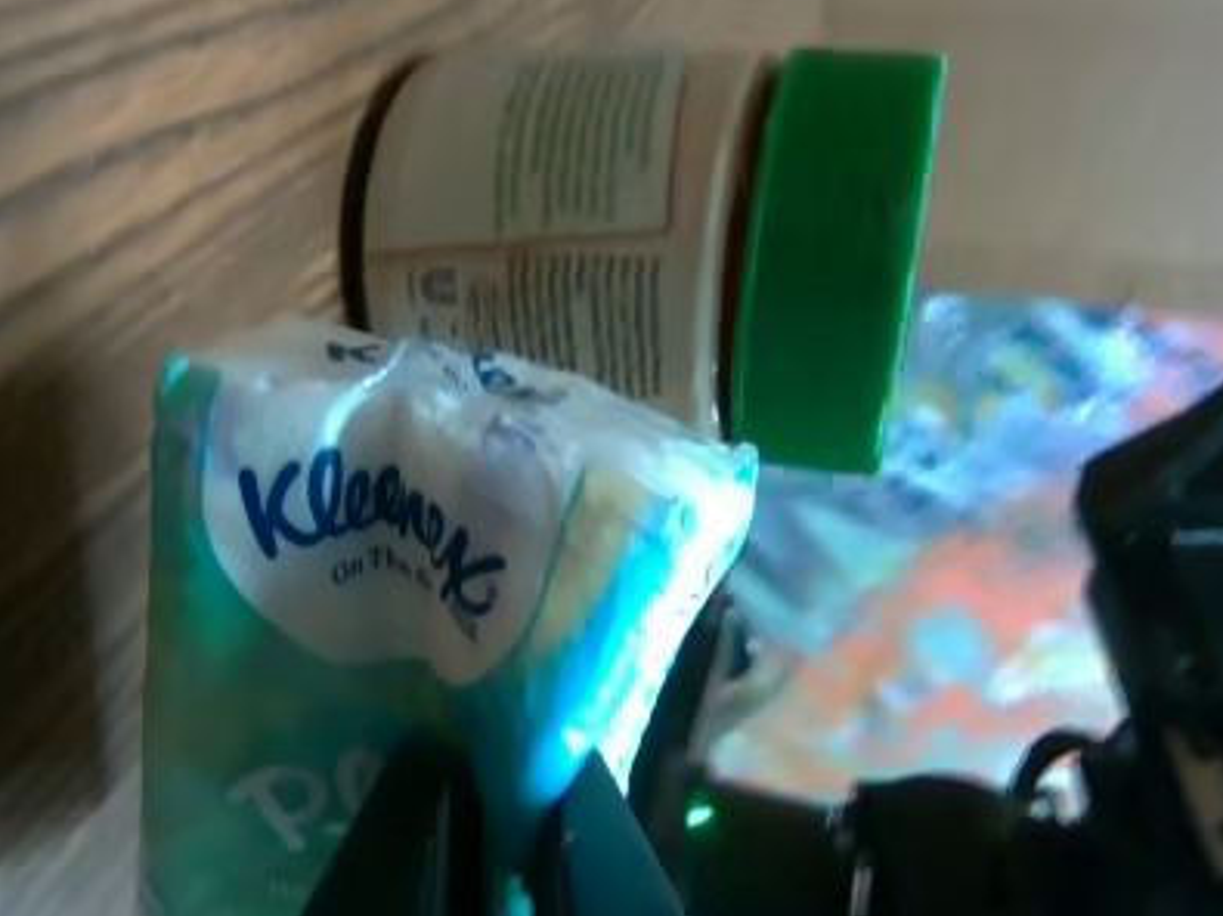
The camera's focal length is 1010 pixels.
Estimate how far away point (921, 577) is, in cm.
99.2
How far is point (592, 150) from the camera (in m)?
0.145
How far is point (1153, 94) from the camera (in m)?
0.681
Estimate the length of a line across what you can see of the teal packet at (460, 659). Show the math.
True size ~ 4.6 cm
Opposite edges: (150, 650), (667, 666)
Size in the image = sqrt((667 - 150)**2 + (666 - 650)**2) = 517 px
